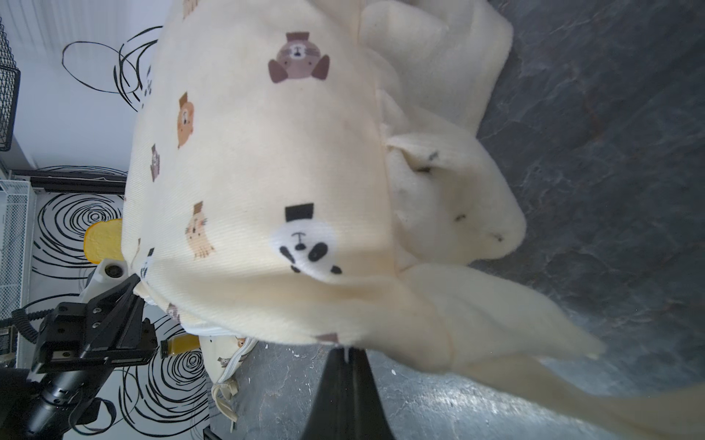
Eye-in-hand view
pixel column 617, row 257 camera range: 115 mm
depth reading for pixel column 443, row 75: 145 mm
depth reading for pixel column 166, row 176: 164 mm
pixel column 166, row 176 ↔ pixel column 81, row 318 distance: 247 mm
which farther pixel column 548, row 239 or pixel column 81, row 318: pixel column 81, row 318
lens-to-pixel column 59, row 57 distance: 465 mm
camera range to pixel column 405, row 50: 134 mm
